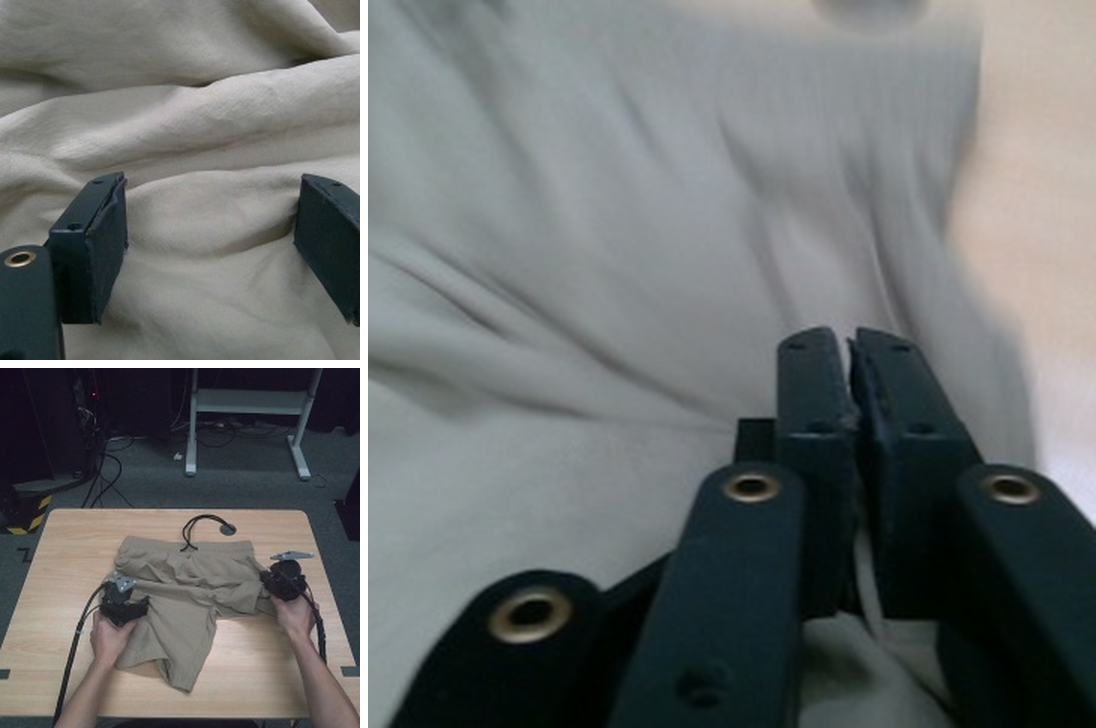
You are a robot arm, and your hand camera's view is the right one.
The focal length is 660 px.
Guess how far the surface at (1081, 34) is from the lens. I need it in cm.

about 21.1 centimeters

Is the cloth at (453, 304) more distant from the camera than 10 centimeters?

yes

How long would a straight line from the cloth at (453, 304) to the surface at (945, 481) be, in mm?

about 157 millimeters

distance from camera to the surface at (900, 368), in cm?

about 9.9 centimeters

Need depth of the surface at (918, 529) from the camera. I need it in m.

about 0.080 meters

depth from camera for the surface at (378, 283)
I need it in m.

about 0.195 meters

